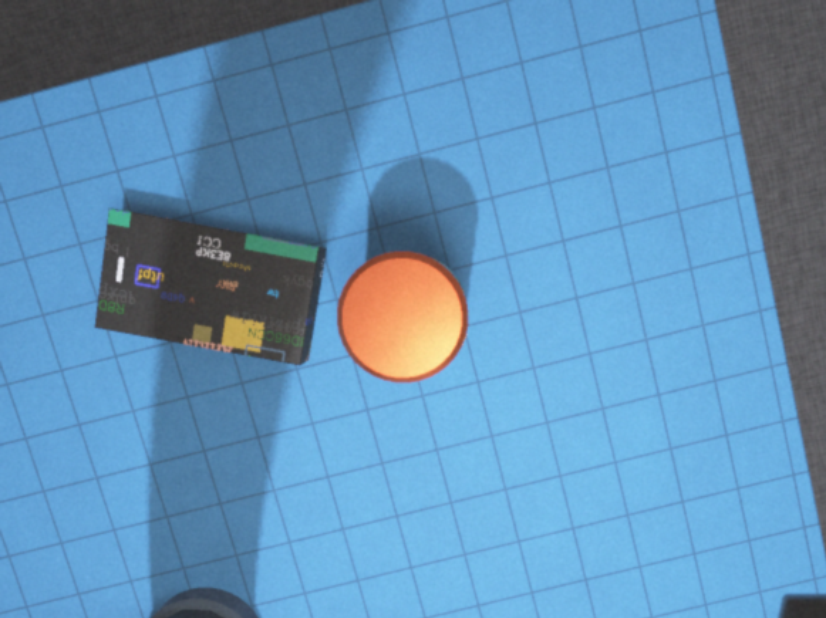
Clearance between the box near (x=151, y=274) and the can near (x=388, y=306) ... 3.3 cm
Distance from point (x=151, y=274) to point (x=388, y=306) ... 19.1 cm
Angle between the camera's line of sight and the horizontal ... 85 deg
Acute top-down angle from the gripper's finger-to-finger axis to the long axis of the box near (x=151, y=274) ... 10 deg
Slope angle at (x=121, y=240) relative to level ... 0 deg
